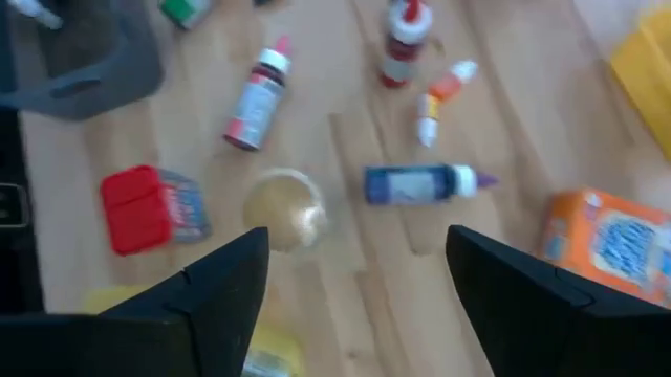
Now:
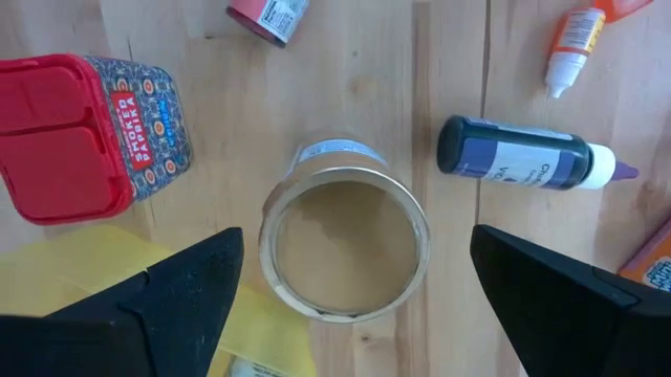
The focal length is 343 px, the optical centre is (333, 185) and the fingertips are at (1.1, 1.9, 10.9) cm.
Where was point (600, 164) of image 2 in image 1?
[464, 177]
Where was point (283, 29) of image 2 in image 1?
[255, 141]
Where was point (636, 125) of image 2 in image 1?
[492, 151]
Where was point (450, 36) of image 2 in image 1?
[354, 127]
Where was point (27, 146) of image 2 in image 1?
[123, 210]
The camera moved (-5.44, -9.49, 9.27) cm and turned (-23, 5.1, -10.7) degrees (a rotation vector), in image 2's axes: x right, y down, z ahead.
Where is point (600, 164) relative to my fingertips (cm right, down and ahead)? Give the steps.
In image 1: (464, 177)
Lens distortion: small
Without the rotation = (464, 177) rotated by (23, -5.1, 10.7) degrees = (451, 58)
Parallax in x = 451 - 600 = -149 px
Pixels from centre = 451 - 333 = 118 px
Depth = (focal length * move right - pixels from centre * move ahead) / parallax = (343 * (-5.44) - 118 * 9.27) / (-149) = (-1865.92 - 1093.86) / (-149) = -2959.78 / (-149) = 19.9 cm
Right of the camera ≈ 15.7 cm
Down from the camera ≈ -1.2 cm
Offset = (right, down, depth) - fingertips = (15.7, -1.2, 19.9) - (1.1, 1.9, 10.9) = (14.6, -3.1, 9.0) cm
Between the fingers? no
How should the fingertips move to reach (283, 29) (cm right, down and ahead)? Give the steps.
In image 1: (255, 141)
Lens distortion: small
Without the rotation = (255, 141) rotated by (23, -5.1, 10.7) degrees = (232, -39)
Parallax in y = -39 - 29 = -68 px
Pixels from centre = -39 - 185 = -224 px
Depth = (focal length * move down - pixels from centre * move ahead) / parallax = (343 * (-9.49) - (-224) * 9.27) / (-68) = (-3255.07 - (-2076.48)) / (-68) = -1178.59 / (-68) = 17.3 cm
Right of the camera = (x - centre x) * depth / focal length = (283 - 333) * 17.3 / 343 = -2.5 cm
Down from the camera = (y - centre y) * depth / focal length = (29 - 185) * 17.3 / 343 = -7.9 cm
Offset = (right, down, depth) - fingertips = (-2.5, -7.9, 17.3) - (1.1, 1.9, 10.9) = (-3.6, -9.8, 6.4) cm
Between the fingers? no
